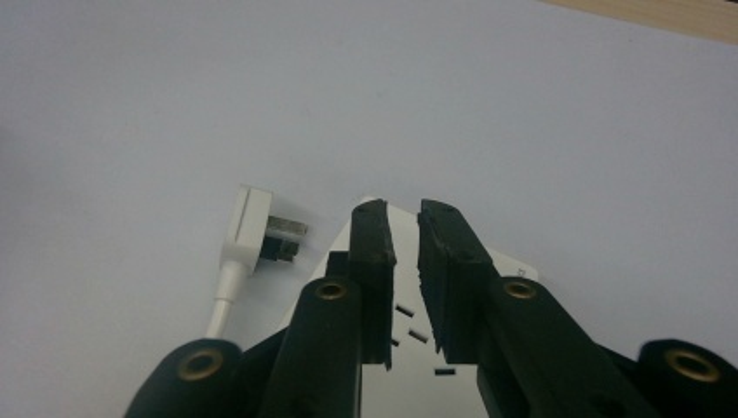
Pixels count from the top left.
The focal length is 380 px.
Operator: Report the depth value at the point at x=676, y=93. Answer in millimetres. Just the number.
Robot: 233
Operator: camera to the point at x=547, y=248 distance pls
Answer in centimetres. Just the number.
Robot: 18.6
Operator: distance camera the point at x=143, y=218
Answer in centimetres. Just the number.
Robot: 21.0
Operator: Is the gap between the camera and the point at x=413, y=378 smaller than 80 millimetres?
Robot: no
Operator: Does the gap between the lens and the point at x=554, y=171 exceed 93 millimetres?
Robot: yes
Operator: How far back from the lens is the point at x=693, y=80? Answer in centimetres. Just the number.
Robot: 23.7
